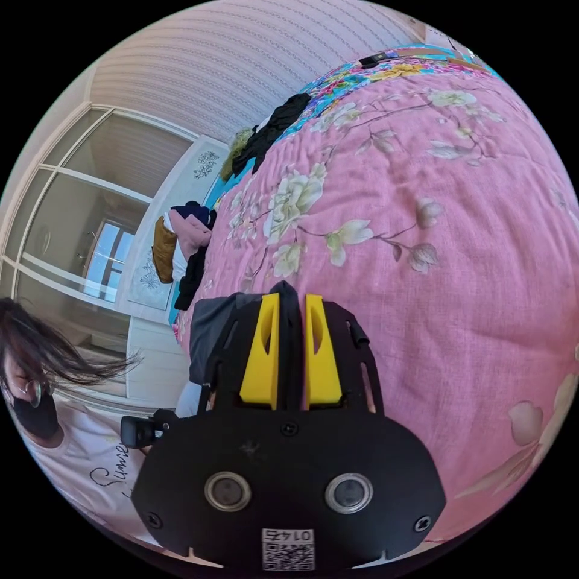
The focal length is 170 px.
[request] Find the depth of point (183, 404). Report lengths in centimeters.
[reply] About 44.1 cm from the camera.
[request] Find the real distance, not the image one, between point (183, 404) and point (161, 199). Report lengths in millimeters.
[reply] That's roughly 1492 mm.
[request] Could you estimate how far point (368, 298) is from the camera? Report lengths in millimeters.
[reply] I'd say 128 mm.
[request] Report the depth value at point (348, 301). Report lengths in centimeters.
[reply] About 14.0 cm from the camera.
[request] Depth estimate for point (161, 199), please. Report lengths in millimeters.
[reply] It's 1030 mm away.
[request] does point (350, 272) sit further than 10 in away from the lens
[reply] No
